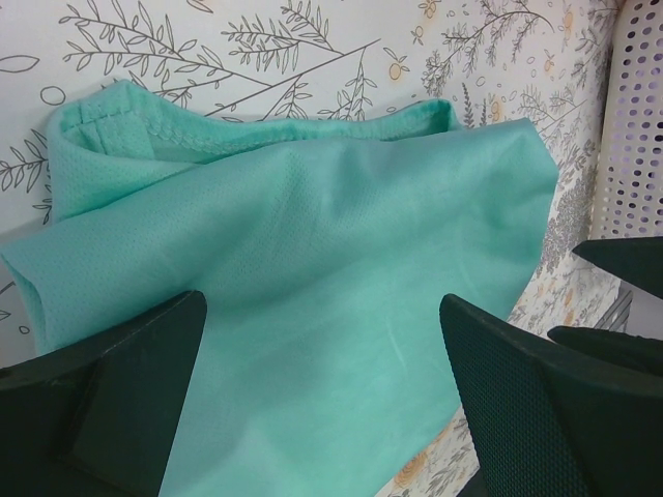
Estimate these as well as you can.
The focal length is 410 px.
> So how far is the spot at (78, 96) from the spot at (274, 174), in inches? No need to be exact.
3 in
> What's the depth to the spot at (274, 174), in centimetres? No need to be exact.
15 cm
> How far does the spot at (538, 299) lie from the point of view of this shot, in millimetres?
415 mm
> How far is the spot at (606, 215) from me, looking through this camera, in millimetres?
432 mm
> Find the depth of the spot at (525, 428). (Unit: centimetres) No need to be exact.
9 cm
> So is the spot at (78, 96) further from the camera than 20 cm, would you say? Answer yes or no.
no
